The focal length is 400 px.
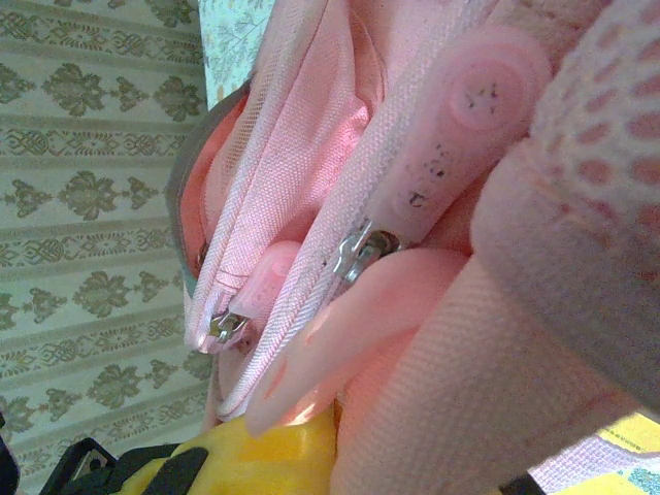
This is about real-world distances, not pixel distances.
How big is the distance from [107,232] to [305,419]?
598 millimetres

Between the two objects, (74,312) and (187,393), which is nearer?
(74,312)

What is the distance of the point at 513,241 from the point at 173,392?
2.300ft

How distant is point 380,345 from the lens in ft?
0.223

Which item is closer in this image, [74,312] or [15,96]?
[15,96]

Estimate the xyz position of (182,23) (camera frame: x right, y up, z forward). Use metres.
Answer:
(-0.233, 0.346, 0.615)

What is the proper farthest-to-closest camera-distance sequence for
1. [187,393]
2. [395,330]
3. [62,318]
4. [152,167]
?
[187,393]
[152,167]
[62,318]
[395,330]

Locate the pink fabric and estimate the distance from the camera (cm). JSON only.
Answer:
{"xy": [485, 361], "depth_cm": 5.1}

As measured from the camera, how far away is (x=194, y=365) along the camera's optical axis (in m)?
0.666

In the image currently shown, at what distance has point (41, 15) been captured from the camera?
510 millimetres

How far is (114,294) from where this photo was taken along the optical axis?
58.5cm

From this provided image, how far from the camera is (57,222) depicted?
536 millimetres

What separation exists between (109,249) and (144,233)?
0.172 ft

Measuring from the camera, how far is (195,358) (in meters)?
0.666

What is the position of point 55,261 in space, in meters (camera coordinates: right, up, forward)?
(-0.375, -0.019, 0.538)

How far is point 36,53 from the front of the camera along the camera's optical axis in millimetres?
509

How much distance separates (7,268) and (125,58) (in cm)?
32.7

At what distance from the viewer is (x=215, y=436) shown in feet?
0.217
